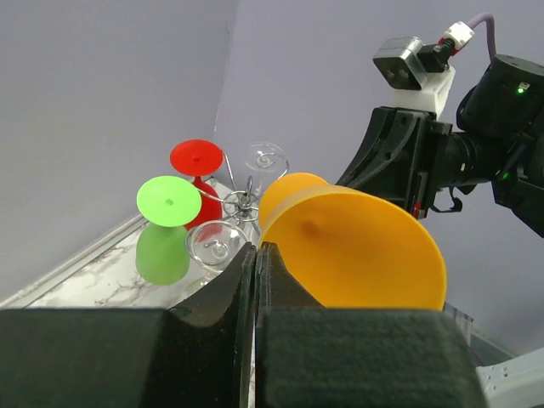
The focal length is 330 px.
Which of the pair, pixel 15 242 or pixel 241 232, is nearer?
pixel 241 232

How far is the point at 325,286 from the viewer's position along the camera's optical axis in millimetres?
203

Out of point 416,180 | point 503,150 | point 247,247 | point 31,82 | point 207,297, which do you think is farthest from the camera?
point 31,82

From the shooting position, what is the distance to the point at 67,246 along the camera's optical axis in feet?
2.186

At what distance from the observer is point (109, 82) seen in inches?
21.74

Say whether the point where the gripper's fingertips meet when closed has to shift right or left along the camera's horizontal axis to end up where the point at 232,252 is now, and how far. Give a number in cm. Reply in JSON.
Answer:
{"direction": "left", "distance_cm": 4.1}

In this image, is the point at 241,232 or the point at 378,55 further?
the point at 241,232

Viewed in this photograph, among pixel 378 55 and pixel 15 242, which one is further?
pixel 15 242

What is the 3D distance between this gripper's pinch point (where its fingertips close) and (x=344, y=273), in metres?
0.075

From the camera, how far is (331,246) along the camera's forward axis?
0.677ft

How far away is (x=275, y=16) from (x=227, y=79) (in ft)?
0.659

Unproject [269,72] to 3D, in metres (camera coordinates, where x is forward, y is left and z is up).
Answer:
(0.770, 0.012, 0.315)

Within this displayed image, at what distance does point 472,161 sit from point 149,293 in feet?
1.991

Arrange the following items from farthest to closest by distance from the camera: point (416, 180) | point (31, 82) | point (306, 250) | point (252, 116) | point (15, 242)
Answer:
1. point (252, 116)
2. point (15, 242)
3. point (31, 82)
4. point (416, 180)
5. point (306, 250)

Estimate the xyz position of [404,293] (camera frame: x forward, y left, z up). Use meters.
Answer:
(0.172, -0.067, -0.044)

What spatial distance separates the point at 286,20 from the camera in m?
0.691

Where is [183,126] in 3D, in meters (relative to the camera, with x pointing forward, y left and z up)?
(0.800, 0.221, 0.198)

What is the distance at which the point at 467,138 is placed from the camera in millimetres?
322

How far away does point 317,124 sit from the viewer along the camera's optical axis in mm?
778

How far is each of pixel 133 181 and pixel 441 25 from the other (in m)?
0.678

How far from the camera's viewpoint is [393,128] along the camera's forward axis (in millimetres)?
291

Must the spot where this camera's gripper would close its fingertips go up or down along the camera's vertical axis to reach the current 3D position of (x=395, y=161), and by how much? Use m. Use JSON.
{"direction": "up", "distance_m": 0.060}

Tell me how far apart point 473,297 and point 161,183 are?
779 mm

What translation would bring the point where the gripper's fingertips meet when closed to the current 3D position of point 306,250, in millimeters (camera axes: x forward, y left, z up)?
(59, -27, -8)

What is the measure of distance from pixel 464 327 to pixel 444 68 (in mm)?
751

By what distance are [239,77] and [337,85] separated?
25.5 cm

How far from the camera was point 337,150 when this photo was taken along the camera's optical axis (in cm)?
78.7
